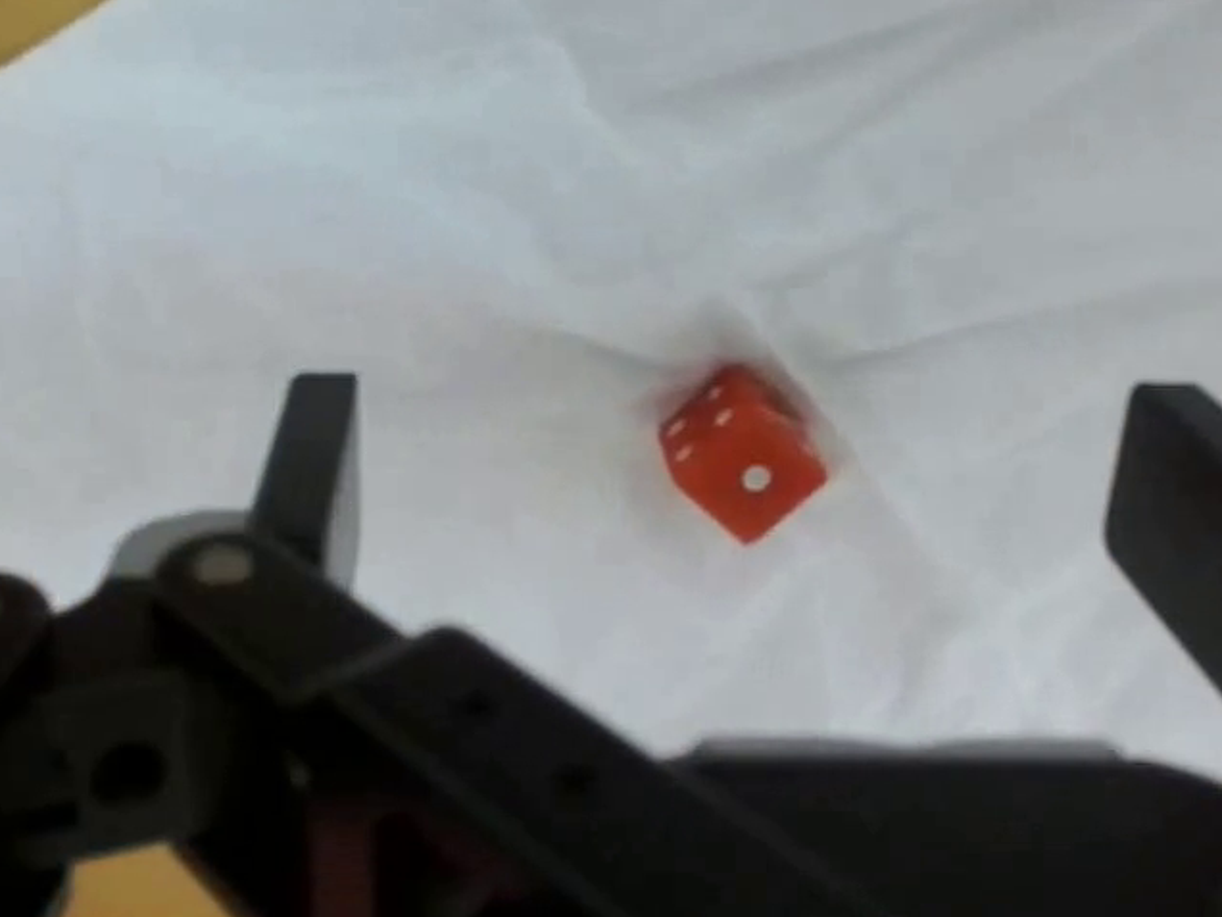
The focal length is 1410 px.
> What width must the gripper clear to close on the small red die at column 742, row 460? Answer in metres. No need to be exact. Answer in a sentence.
In reality, the small red die at column 742, row 460 is 0.02 m wide.
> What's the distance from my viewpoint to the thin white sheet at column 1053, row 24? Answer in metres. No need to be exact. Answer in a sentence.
The camera is separated from the thin white sheet at column 1053, row 24 by 0.18 m.
